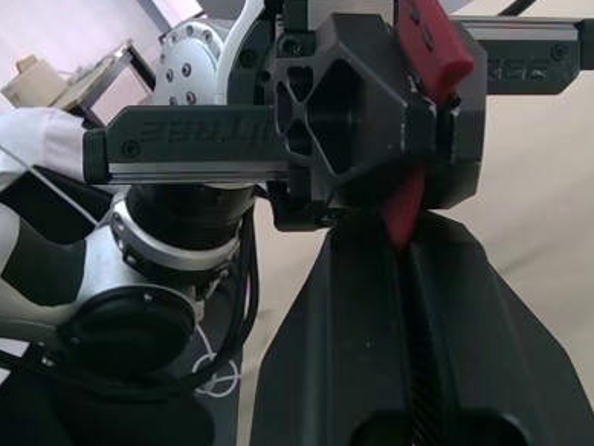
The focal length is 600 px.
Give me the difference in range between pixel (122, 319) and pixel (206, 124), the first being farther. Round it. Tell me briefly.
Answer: Around 17 centimeters, I think.
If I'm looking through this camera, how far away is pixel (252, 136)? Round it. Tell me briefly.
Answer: I'd estimate 14 centimeters.
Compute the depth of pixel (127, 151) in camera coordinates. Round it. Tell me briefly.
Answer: Depth: 13 centimeters.
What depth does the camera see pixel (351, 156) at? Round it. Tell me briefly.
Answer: Looks like 8 centimeters.
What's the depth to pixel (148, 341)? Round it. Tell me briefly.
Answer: 32 centimeters, roughly.
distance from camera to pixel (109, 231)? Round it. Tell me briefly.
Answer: Looks like 31 centimeters.
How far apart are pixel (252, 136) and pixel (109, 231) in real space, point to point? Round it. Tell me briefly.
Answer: 20 centimeters
